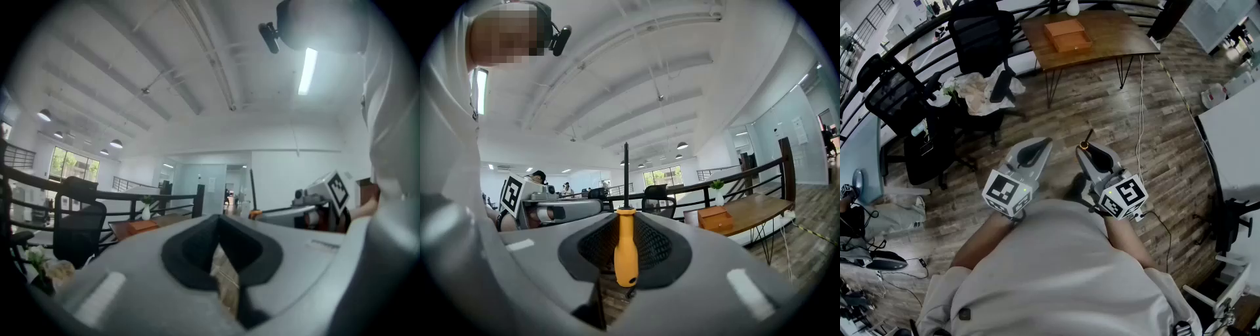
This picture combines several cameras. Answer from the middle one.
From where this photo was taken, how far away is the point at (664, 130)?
512 centimetres

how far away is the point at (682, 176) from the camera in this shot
672 centimetres

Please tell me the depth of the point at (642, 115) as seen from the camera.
394 centimetres

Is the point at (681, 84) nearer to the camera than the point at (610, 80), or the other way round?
the point at (610, 80)

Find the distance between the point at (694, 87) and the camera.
256 centimetres

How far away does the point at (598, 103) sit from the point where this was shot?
269 centimetres

